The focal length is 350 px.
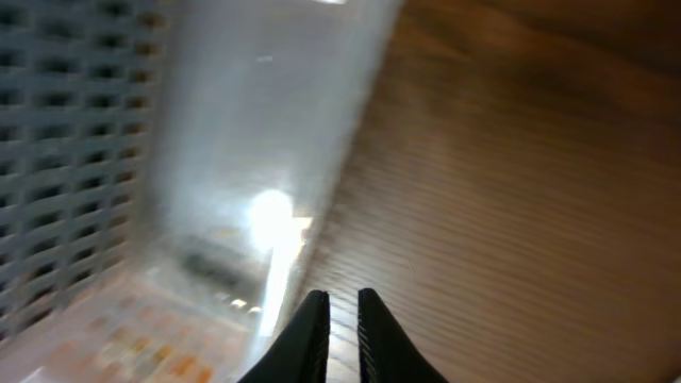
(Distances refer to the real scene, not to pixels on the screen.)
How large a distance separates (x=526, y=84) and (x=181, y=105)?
0.174 m

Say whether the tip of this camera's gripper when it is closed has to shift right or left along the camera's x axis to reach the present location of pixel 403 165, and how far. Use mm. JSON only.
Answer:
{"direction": "right", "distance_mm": 33}

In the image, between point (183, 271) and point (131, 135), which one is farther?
point (183, 271)

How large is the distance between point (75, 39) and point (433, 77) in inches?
5.97

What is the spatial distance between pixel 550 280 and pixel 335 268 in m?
0.108

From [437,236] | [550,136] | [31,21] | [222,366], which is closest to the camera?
[31,21]

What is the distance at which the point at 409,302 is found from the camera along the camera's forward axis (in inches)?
7.38

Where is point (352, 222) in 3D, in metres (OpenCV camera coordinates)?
(0.008, 0.018, 0.185)

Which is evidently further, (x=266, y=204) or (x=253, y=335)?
(x=253, y=335)

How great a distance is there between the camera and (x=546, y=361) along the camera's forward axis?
17.8 centimetres

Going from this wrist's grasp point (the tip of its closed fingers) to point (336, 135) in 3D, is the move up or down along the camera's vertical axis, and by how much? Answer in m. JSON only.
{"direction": "up", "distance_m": 0.062}

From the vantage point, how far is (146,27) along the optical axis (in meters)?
0.167

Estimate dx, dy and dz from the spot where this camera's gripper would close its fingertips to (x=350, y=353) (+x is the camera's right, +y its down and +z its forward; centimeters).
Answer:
(0.8, 6.2, 10.9)

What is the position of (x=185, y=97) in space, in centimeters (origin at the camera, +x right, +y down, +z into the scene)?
(-8.3, -5.1, 18.8)

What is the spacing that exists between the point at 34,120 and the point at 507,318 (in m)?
0.231

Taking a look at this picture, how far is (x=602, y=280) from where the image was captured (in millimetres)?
163

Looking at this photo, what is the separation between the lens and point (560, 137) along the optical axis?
0.154m

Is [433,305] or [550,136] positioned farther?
[433,305]

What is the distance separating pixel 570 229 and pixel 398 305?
93 millimetres

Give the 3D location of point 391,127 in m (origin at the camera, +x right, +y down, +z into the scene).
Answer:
(0.026, -0.031, 0.169)

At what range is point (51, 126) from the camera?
0.463ft

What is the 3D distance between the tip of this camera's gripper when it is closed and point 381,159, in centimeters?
9.6

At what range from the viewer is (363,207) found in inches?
7.14

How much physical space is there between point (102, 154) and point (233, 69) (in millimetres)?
78

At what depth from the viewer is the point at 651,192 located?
0.493 feet

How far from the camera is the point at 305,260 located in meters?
0.193

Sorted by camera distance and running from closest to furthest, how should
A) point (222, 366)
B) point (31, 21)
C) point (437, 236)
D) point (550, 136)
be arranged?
point (31, 21), point (550, 136), point (437, 236), point (222, 366)
